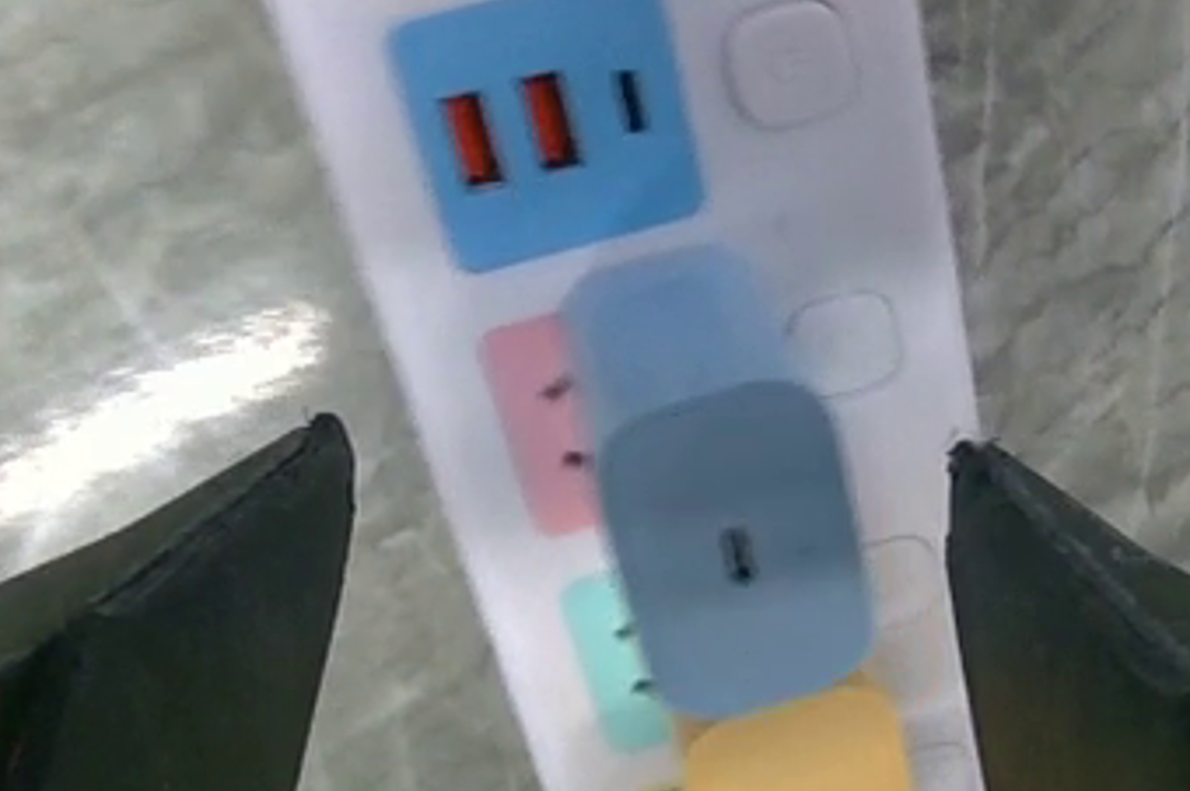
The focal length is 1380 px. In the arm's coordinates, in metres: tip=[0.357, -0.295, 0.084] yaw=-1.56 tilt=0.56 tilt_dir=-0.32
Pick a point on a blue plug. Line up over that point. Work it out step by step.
Blue plug: pixel (726, 505)
Spot straight below the gripper: (647, 465)
Error right in the picture ≈ 0.008 m
Error up in the picture ≈ -0.004 m
Picture right, in the arm's axes = (cos(yaw), sin(yaw)) = (cos(-1.56), sin(-1.56)) = (0.011, -1.000)
Picture up, in the arm's axes = (-sin(yaw), cos(yaw)) = (1.000, 0.011)
Move = error right × picture right + error up × picture up = 0.008 × (0.011, -1.000) + (-0.004) × (1.000, 0.011) = (-0.004, -0.008) m
New position = tip + move = (0.357, -0.295) + (-0.004, -0.008) = (0.353, -0.303) m
Length of the move = √((-0.004)² + (-0.008)²) = 0.009 m
Lined up already (within 0.02 m)? 0.009 < 0.02, so yes
